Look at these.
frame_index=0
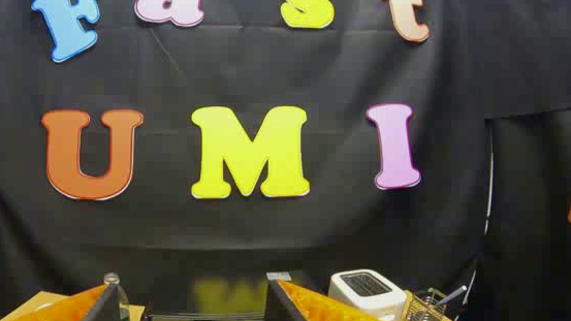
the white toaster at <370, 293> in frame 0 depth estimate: 62.9 centimetres
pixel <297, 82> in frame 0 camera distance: 97.5 centimetres
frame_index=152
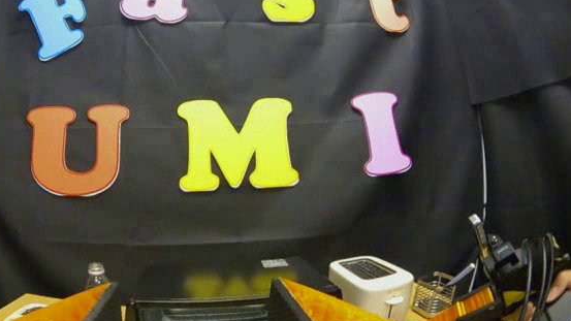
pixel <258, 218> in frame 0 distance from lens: 92.6 centimetres
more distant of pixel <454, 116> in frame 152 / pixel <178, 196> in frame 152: pixel <454, 116> in frame 152
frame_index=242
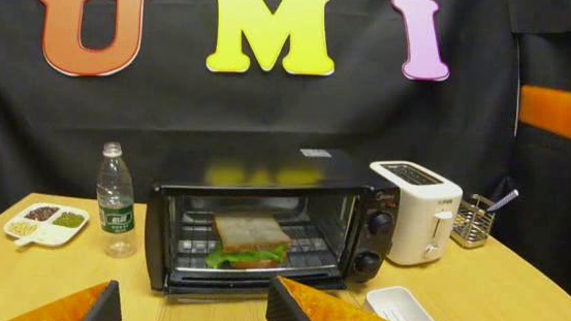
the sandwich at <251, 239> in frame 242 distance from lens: 45.7 centimetres
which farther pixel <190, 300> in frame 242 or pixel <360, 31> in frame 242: pixel <360, 31> in frame 242
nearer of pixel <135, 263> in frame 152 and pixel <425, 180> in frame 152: pixel <135, 263> in frame 152
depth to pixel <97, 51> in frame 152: 82.9 centimetres
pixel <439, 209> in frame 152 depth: 98.7 centimetres
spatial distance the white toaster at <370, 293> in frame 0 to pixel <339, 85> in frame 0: 66.6 centimetres
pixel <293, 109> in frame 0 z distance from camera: 96.4 centimetres
